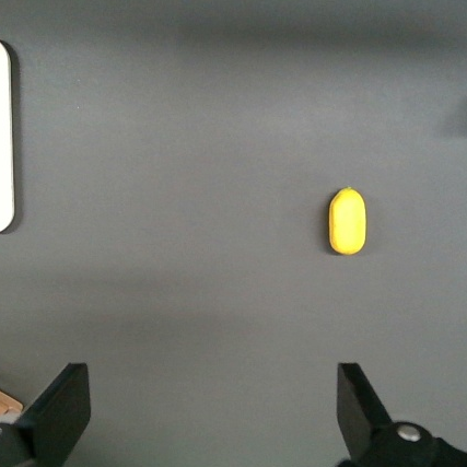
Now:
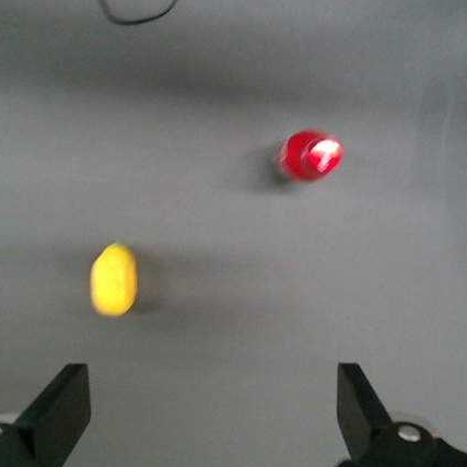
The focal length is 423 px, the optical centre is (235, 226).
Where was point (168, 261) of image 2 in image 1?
[388, 204]
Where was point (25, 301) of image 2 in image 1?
[253, 246]
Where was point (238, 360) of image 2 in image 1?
[450, 297]
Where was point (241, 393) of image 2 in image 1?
[451, 328]
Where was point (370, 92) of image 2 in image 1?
out of view
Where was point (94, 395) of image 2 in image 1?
[313, 334]
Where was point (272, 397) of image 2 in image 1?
out of view
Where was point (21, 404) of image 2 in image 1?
[245, 344]
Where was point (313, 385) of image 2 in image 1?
out of view
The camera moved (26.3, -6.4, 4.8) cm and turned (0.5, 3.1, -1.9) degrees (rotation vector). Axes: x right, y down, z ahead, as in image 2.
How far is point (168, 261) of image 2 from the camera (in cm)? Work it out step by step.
Same point in image 1: (388, 204)
Lens distortion: small
Without the rotation = (388, 204) rotated by (-0.5, -3.1, 1.9) degrees = (363, 213)
Disparity in x = 363 - 168 = 195 px
Pixels from centre = 363 - 235 = 128 px
Depth = (focal length * move right - pixels from centre * move ahead) / disparity = (423 * 26.3 - 128 * 4.8) / 195 = (11124.9 - 614.4) / 195 = 10510.5 / 195 = 53.9 cm
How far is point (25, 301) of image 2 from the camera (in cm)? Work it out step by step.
Same point in image 1: (253, 246)
Lens distortion: small
Without the rotation = (253, 246) rotated by (-0.5, -3.1, 1.9) degrees = (229, 250)
Disparity in x = 229 - 25 = 204 px
Pixels from centre = 229 - 235 = -6 px
Depth = (focal length * move right - pixels from centre * move ahead) / disparity = (423 * 26.3 - (-6) * 4.8) / 204 = (11124.9 - (-28.8)) / 204 = 11153.7 / 204 = 54.7 cm
